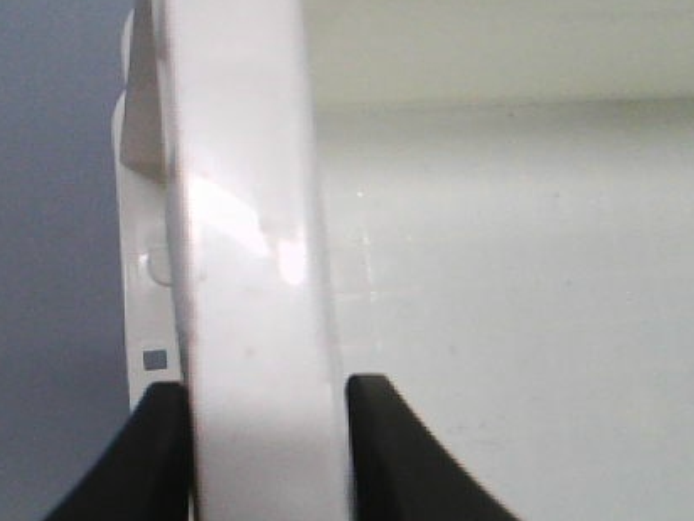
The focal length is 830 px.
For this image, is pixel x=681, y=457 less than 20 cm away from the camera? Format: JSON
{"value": false}
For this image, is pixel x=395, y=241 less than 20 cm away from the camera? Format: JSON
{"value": false}
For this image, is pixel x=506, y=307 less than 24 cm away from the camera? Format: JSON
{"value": false}
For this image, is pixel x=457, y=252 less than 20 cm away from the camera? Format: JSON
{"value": false}
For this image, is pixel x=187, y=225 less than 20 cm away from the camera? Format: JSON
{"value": true}
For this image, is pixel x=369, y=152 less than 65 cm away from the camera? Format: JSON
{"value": true}
